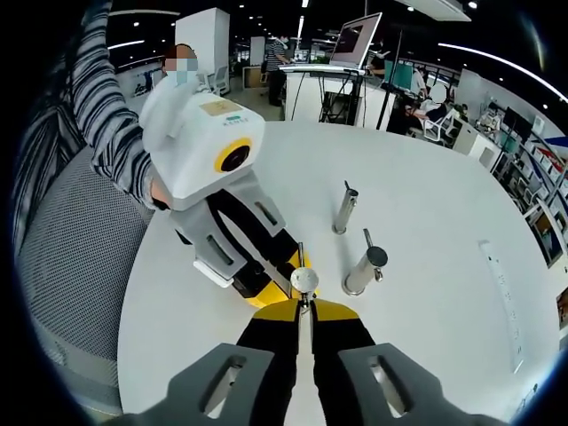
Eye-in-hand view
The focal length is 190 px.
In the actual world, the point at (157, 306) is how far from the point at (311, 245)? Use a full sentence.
Taking depth into account, the point at (157, 306) and the point at (311, 245) are 196 millimetres apart.
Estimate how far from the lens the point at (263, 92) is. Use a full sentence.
From the lens, the point at (263, 92) is about 3820 millimetres away.
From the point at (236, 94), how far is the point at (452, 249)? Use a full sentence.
The distance separating the point at (236, 94) and the point at (452, 249) is roughly 4971 millimetres.
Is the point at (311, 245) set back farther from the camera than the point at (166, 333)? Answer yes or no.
yes
